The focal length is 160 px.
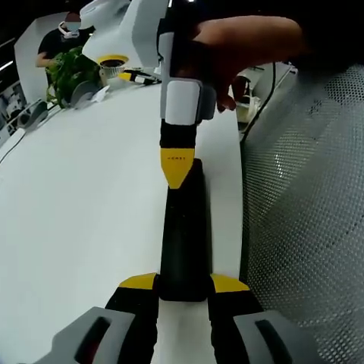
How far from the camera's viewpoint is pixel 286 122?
14.2 centimetres

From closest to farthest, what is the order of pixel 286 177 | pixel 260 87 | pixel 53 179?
pixel 286 177 < pixel 53 179 < pixel 260 87

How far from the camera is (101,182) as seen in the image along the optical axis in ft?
0.63

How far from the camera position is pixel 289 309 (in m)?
0.07

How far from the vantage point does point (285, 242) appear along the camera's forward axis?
0.10 m

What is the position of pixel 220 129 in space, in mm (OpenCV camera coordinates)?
(65, -91, 259)

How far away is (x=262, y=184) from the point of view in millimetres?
158

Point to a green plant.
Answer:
(70, 72)

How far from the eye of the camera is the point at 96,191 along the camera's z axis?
0.594ft

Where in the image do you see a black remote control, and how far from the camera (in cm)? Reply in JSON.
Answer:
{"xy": [184, 235], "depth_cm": 12.5}

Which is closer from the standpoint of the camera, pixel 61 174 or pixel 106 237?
pixel 106 237

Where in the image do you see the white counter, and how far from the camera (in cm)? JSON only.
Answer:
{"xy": [70, 220], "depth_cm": 15.4}

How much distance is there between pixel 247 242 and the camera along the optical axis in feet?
0.46

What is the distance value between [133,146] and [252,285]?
0.24 m

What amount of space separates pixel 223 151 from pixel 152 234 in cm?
14.8

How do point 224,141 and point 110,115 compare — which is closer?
point 224,141

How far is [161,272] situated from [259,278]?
0.09 meters

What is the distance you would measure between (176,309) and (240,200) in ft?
0.41

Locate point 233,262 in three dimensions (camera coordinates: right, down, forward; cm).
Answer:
(4.4, 6.9, 12.1)

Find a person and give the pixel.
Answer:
(64,38)

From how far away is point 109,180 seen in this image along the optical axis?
192 mm
